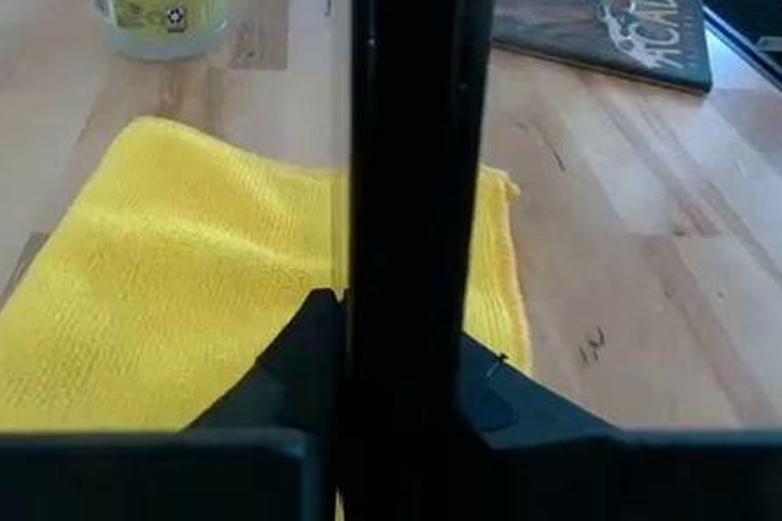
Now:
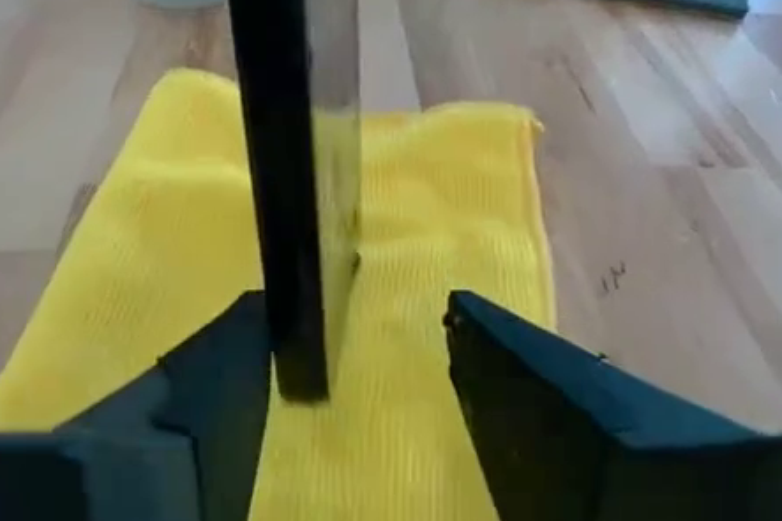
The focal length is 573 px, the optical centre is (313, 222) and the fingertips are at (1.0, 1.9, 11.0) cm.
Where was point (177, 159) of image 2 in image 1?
[136, 210]
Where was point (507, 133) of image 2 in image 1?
[481, 194]
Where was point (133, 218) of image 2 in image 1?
[84, 269]
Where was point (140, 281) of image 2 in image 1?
[86, 338]
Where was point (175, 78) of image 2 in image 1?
[141, 126]
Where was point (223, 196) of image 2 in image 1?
[186, 250]
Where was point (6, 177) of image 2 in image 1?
out of view
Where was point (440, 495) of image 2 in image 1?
out of view
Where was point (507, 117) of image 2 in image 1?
[481, 178]
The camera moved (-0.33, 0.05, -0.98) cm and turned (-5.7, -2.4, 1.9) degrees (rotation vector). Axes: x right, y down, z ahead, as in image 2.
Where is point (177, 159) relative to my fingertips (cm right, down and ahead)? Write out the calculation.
Match in image 1: (136, 210)
Lens distortion: small
With the camera's turn undone = (136, 210) rotated by (5.7, 2.4, -1.9) degrees = (160, 159)
Disparity in x = 160 - 177 = -17 px
Pixels from centre = 160 - 313 = -153 px
Depth = (focal length * move right - pixels from centre * move ahead) / disparity = (573 * (-0.33) - (-153) * (-0.98)) / (-17) = (-189.09 - 149.94) / (-17) = -339.03 / (-17) = 19.9 cm
Right of the camera = (x - centre x) * depth / focal length = (177 - 313) * 19.9 / 573 = -4.7 cm
Down from the camera = (y - centre y) * depth / focal length = (159 - 222) * 19.9 / 573 = -2.2 cm
From the fingertips = (right, down, depth) - fingertips = (-4.7, -2.2, 19.9) - (1.0, 1.9, 11.0) = (-5.7, -4.1, 8.9) cm
Between the fingers? no
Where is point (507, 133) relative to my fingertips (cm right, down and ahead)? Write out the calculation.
Match in image 1: (481, 194)
Lens distortion: small
With the camera's turn undone = (481, 194) rotated by (5.7, 2.4, -1.9) degrees = (507, 130)
Disparity in y = 130 - 133 = -3 px, too small to triangulate
Depth ≈ 20.9 cm
Right of the camera = (x - centre x) * depth / focal length = (507 - 313) * 20.9 / 573 = 7.1 cm
Down from the camera = (y - centre y) * depth / focal length = (133 - 222) * 20.9 / 573 = -3.2 cm
From the fingertips = (right, down, depth) - fingertips = (7.1, -3.2, 20.9) - (1.0, 1.9, 11.0) = (6.1, -5.1, 9.9) cm
Between the fingers? no
